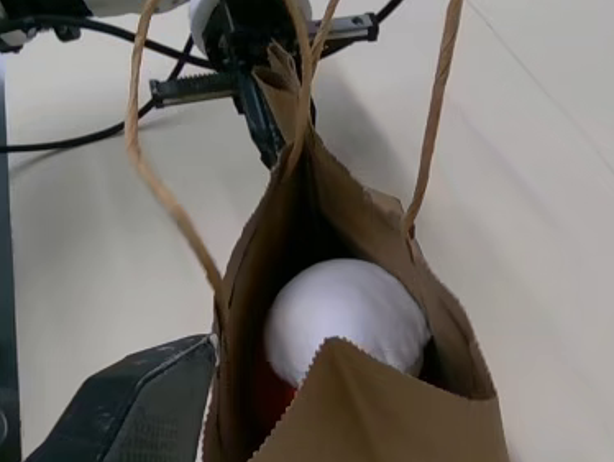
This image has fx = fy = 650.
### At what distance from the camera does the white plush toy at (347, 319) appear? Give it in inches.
The white plush toy at (347, 319) sits about 8.8in away.

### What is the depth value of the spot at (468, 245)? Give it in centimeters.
Depth: 37.8cm.

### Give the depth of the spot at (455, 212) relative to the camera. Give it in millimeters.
About 395mm from the camera.

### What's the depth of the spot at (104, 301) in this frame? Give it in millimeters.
Around 388mm.

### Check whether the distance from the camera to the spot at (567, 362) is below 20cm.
no

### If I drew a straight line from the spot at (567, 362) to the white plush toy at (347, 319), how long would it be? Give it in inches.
Roughly 6.3in.

